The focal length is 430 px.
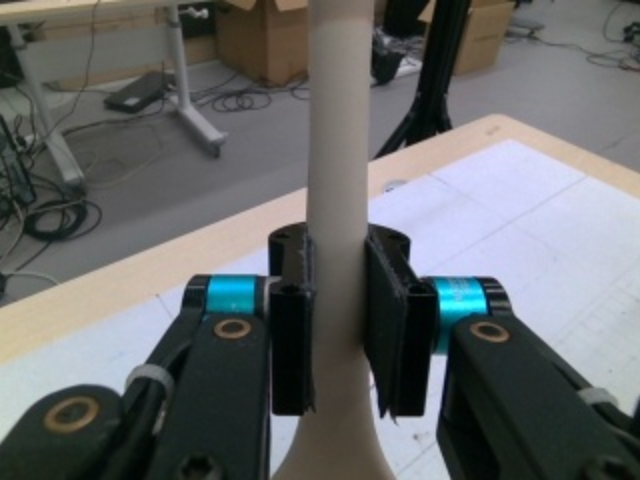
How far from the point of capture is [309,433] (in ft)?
0.322

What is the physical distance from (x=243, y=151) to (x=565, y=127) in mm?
1756

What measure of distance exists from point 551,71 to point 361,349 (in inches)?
140.71

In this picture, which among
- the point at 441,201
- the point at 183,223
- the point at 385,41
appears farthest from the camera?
the point at 385,41

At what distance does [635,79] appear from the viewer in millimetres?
3073

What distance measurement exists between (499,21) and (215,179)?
2.175 m

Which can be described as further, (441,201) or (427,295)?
(441,201)

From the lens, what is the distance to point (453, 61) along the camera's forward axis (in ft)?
4.952

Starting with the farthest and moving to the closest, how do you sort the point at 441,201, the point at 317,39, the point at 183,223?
the point at 183,223 > the point at 441,201 > the point at 317,39

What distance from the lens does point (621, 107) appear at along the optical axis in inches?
105.08

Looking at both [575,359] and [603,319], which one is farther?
[603,319]

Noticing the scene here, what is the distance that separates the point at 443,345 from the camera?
81mm

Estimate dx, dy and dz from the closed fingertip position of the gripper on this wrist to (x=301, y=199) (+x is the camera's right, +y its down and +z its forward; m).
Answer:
(-0.029, -0.060, 0.458)

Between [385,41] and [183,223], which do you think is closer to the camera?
[183,223]

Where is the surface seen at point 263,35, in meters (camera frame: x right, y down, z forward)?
(-0.303, -1.080, 2.252)

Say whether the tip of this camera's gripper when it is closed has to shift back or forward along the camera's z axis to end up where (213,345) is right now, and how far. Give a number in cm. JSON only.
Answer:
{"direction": "back", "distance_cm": 4.7}

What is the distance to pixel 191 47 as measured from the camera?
99.27 inches

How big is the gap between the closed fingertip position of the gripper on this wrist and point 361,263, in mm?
15

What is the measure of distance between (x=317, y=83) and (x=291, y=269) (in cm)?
4.2

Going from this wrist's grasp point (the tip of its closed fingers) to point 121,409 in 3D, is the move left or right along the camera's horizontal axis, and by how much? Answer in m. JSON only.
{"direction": "left", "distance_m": 0.029}

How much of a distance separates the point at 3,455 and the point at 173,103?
2.374 m

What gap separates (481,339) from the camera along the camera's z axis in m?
0.070

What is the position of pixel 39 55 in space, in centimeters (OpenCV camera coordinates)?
(-103.8, -68.4, 151.9)

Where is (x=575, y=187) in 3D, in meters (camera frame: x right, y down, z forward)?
(0.360, -0.075, 0.634)

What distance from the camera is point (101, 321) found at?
389mm

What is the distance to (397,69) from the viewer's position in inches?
99.99

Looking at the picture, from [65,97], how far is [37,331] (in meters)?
2.198
